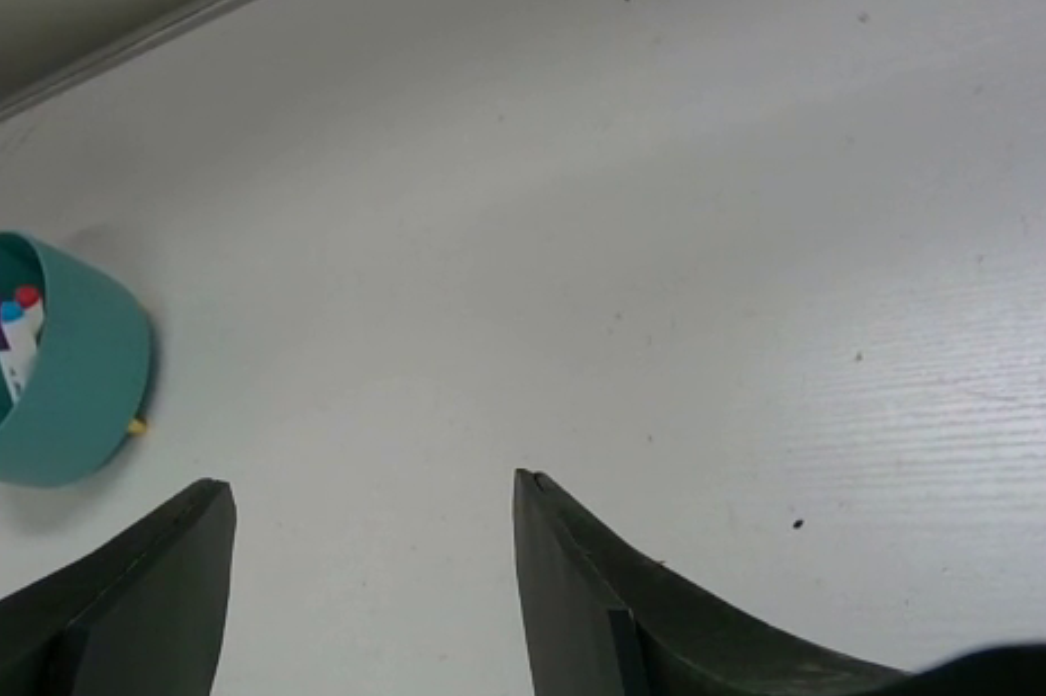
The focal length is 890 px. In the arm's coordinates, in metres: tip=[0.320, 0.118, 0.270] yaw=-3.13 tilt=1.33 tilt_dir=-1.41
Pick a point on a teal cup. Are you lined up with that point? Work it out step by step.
Teal cup: at (50, 440)
Where the gripper would land, going straight down: (744, 644)
Offset right in the image: about -0.330 m
Offset up in the image: about 0.126 m
Image right, in the arm's axes = (cos(yaw), sin(yaw)) = (cos(-3.13), sin(-3.13)) = (-1.000, -0.012)
Image up, in the arm's axes = (-sin(yaw), cos(yaw)) = (0.012, -1.000)
Move = offset right * image right + offset up * image up = -0.330 * (-1.000, -0.012) + 0.126 * (0.012, -1.000) = (0.332, -0.122) m
Goal = tip + move = (0.320, 0.118) + (0.332, -0.122) = (0.652, -0.004) m
Distance to move = sqrt(0.332^2 + (-0.122)^2) = 0.354 m
Lined up (within 0.02 m)? 0.354 >= 0.02, so no
